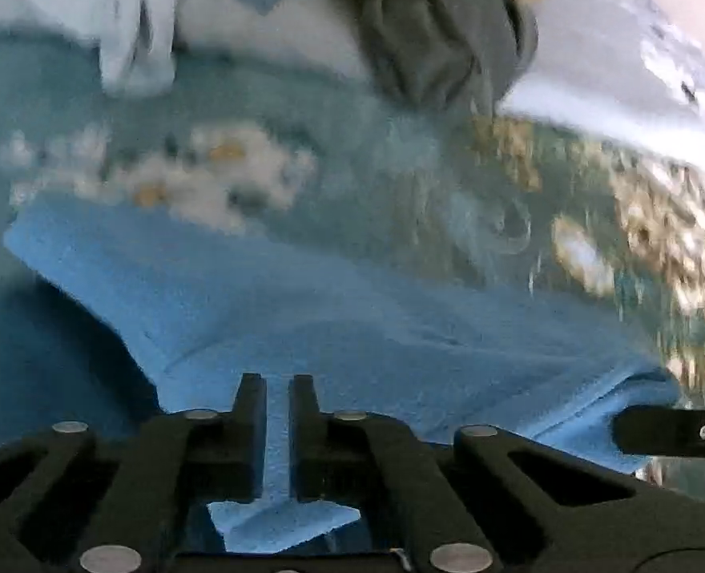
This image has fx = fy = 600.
Q1. How far apart, point to point, are the spot at pixel column 463, row 124 and the spot at pixel column 485, row 447 in centimetres? Answer in JSON.
A1. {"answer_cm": 54.3}

Q2. Which has more distance from the camera: the spot at pixel column 485, row 447 or the spot at pixel column 501, row 284? Answer in JSON.
A2. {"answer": "spot at pixel column 501, row 284"}

Q3. Check which of the spot at pixel column 695, row 54 and the spot at pixel column 333, row 94 is farther from the camera. Answer in JSON.
A3. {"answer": "spot at pixel column 695, row 54"}

Q4. Between the spot at pixel column 687, row 227 and the spot at pixel column 567, row 290, which is further from where the shot was taken? Answer in JSON.
A4. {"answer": "spot at pixel column 687, row 227"}

Q5. The spot at pixel column 695, row 54 to the spot at pixel column 333, row 94, how far in centimetres? Answer in JSON.
A5. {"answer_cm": 97.8}

Q6. depth of the spot at pixel column 463, row 124
In centimetres, please. Answer in JSON.
A6. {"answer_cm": 59.5}

